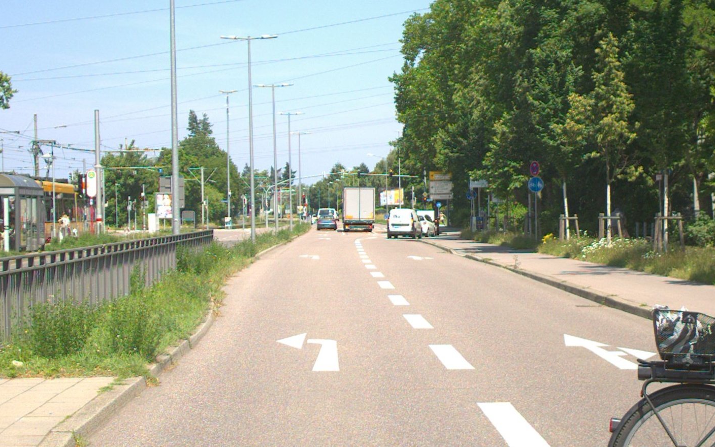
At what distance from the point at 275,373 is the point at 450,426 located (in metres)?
4.17

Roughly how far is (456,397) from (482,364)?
10.0 feet

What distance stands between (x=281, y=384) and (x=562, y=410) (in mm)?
3046

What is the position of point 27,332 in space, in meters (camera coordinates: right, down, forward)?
(-3.17, 1.05, 16.73)

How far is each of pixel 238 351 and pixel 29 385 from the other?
184 inches

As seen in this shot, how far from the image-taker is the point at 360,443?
11266 millimetres

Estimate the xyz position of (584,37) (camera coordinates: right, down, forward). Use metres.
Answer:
(7.72, -6.28, 59.13)

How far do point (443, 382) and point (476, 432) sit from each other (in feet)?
11.5

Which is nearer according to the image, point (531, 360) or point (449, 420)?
point (449, 420)

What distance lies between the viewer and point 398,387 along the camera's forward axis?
14836 mm

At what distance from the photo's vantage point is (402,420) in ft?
41.1

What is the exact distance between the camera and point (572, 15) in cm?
5995

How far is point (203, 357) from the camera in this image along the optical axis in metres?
18.2

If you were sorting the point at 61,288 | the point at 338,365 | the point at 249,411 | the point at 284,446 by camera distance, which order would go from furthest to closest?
the point at 61,288 → the point at 338,365 → the point at 249,411 → the point at 284,446

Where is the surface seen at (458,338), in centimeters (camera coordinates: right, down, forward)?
(121, 135, 2072)

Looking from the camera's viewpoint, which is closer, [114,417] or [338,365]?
[114,417]

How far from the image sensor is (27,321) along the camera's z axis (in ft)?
55.5

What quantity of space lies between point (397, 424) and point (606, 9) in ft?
156

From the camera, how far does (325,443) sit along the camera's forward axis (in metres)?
11.3

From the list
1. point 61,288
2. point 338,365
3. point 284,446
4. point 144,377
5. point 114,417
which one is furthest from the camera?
point 61,288

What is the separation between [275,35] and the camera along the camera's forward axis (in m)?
71.3

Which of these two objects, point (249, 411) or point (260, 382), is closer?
point (249, 411)

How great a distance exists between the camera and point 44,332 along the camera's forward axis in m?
15.5
